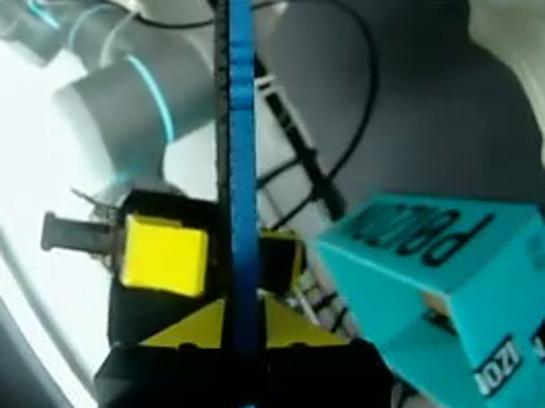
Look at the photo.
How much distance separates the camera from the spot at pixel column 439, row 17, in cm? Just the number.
40.4

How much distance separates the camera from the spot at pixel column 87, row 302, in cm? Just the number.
302.0

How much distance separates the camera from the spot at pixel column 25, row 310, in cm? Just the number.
265.2

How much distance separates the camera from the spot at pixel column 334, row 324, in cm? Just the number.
333.7

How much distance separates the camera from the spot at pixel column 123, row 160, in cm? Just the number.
36.3

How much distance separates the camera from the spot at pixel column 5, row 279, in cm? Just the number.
257.8

